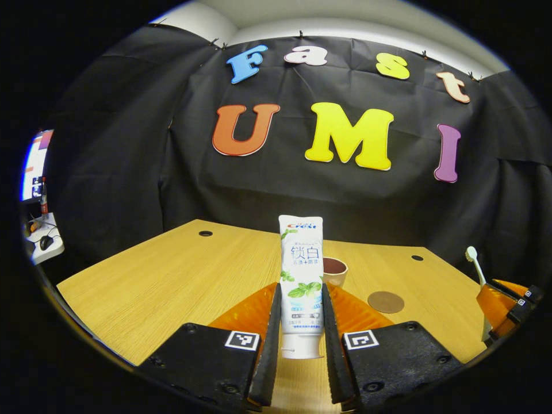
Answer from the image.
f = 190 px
### Find the distance between the toothpaste at (x=301, y=281) and the camera.
~12.1 centimeters

### In the actual world, the counter at (x=167, y=287) is how far from the toothpaste at (x=301, y=281)?
~33.6 centimeters

### Tell me the distance from the camera to the spot at (x=245, y=339).
~6.0 centimeters

### Compare the depth of the spot at (x=397, y=183) and the counter at (x=167, y=287); which is closer to the camera?
the counter at (x=167, y=287)

### how far the spot at (x=397, y=183) from the spot at (x=296, y=306)
~68.5 centimeters

